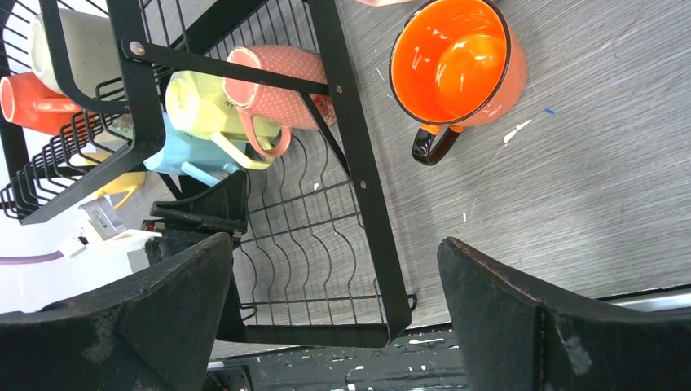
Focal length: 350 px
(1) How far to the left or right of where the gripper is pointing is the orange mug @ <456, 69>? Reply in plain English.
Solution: To line the gripper up with the orange mug @ <456, 69>, it needs to move 106 mm to the right.
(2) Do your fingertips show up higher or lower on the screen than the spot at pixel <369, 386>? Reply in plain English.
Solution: In the picture, the fingertips appear higher than the spot at pixel <369, 386>.
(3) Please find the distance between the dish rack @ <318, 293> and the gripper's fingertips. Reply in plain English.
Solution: The dish rack @ <318, 293> lies roughly 300 mm from the fingertips.
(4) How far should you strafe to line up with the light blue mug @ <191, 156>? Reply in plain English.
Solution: The left/right gap between the gripper fingers and the light blue mug @ <191, 156> measures 171 mm to the left.
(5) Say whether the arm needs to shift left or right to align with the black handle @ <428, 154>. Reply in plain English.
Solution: With respect to the fingers, the black handle @ <428, 154> is located on the right.
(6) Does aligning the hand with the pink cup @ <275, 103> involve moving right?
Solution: nope
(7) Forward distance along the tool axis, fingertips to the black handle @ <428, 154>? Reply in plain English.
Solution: The remaining forward travel before the fingers are even with the black handle @ <428, 154> is 122 mm.
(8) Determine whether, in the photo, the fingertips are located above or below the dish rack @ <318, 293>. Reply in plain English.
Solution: In the photo, the fingertips are above the dish rack @ <318, 293>.
